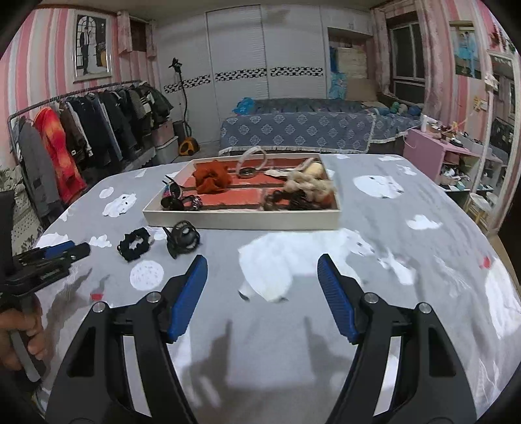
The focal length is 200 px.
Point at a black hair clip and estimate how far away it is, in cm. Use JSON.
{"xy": [183, 239], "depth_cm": 27.1}
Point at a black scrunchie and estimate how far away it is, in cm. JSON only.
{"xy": [129, 253], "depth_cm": 26.4}
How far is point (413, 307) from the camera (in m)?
0.152
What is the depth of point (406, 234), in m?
0.246
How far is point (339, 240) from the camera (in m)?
0.262
